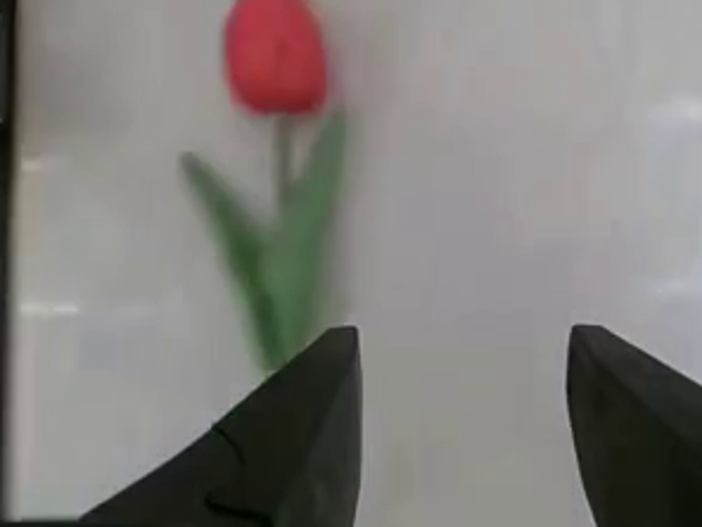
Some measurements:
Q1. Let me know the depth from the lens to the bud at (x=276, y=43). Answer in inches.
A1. 9.6

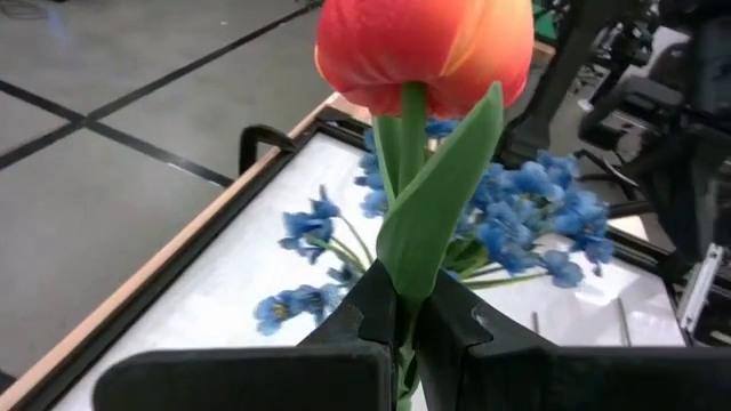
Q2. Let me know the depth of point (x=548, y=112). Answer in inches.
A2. 23.5

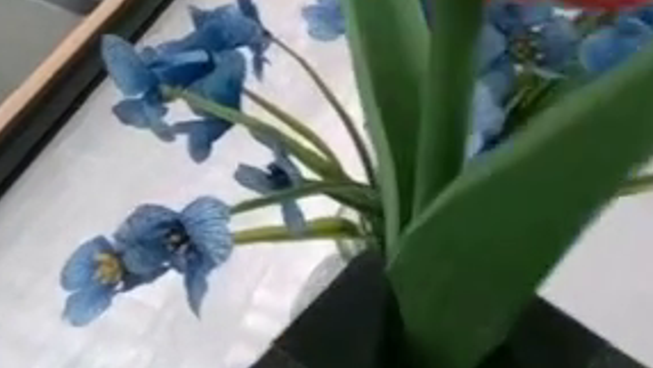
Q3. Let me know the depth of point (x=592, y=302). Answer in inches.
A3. 18.1

